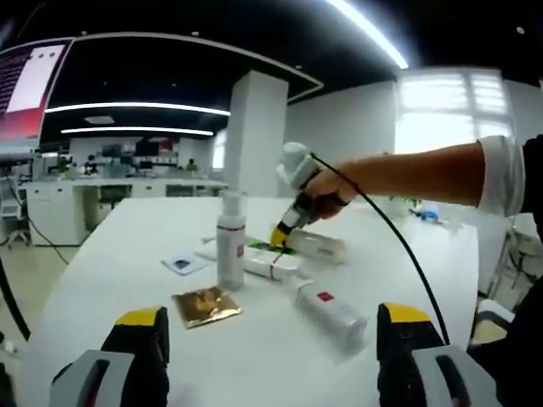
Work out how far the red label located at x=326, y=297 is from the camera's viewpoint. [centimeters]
19.2 cm
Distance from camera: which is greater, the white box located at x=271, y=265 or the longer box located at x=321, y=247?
The longer box
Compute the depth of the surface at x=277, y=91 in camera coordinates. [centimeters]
299.7 cm
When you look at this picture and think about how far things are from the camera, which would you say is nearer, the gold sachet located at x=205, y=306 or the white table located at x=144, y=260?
The gold sachet
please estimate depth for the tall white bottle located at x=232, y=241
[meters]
0.233 m
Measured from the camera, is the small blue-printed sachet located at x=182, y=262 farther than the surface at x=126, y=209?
No
